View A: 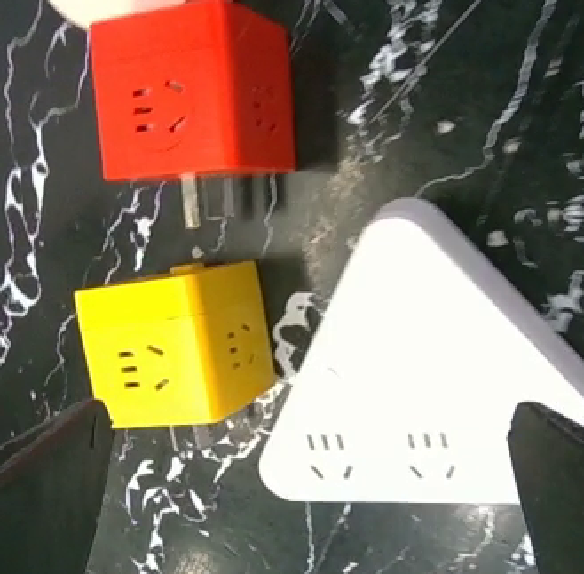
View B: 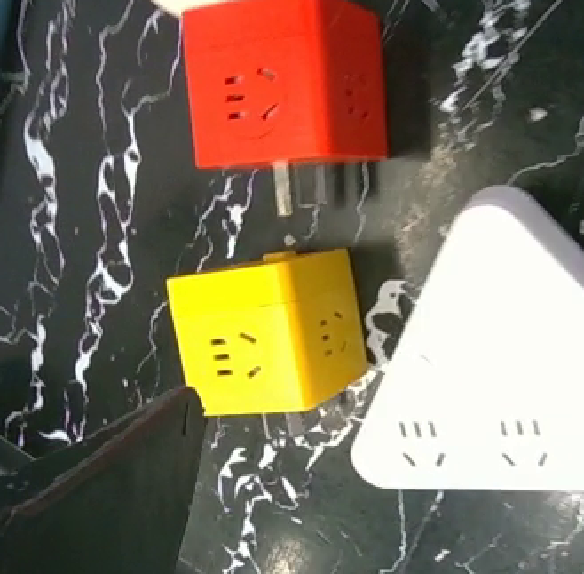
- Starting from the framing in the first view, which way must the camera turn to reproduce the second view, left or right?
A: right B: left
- B
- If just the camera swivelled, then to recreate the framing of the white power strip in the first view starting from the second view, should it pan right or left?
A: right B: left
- A
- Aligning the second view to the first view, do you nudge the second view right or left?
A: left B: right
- A
